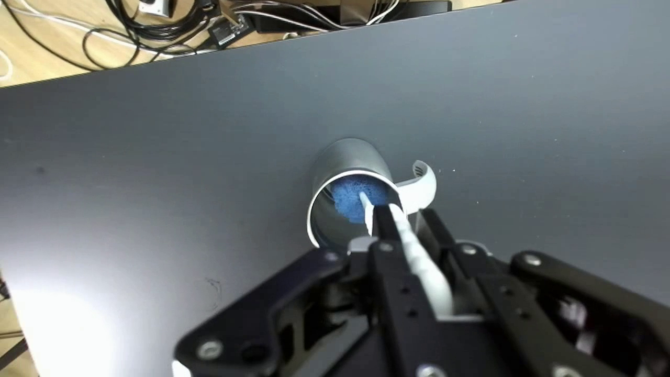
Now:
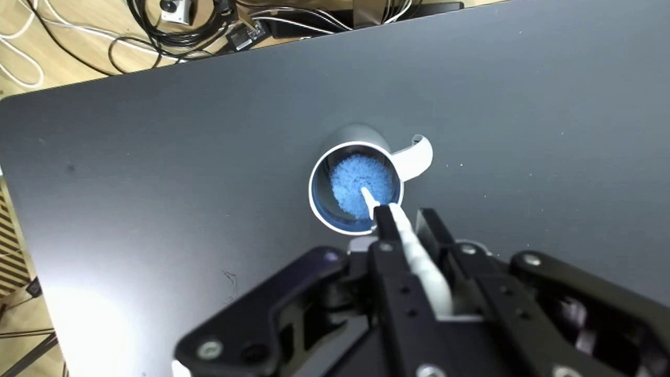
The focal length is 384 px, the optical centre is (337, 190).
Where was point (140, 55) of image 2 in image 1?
[117, 48]
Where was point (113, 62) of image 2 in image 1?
[88, 54]
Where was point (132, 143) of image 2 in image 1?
[108, 145]
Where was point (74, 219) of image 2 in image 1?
[44, 225]
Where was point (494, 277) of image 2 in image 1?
on the gripper
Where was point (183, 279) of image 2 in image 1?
[164, 288]
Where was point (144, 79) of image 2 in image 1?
[120, 78]
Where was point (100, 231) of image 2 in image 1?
[73, 238]
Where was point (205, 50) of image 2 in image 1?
[186, 44]
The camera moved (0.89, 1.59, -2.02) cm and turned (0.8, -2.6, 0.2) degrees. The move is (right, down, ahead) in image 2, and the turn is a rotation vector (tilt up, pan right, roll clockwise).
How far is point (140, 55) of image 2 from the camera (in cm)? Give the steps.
Same point in image 1: (117, 48)
Lens distortion: small
Corrected for the turn = (117, 48) rotated by (-0.8, 2.6, -0.2) degrees = (140, 58)
Disparity in y = 58 − 55 = 3 px, too small to triangulate
Estimated depth ≈ 131.0 cm
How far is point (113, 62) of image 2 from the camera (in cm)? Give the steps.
Same point in image 1: (88, 54)
Lens distortion: small
Corrected for the turn = (88, 54) rotated by (-0.8, 2.6, -0.2) degrees = (113, 64)
Disparity in y = 64 − 62 = 2 px, too small to triangulate
Estimated depth ≈ 132.2 cm
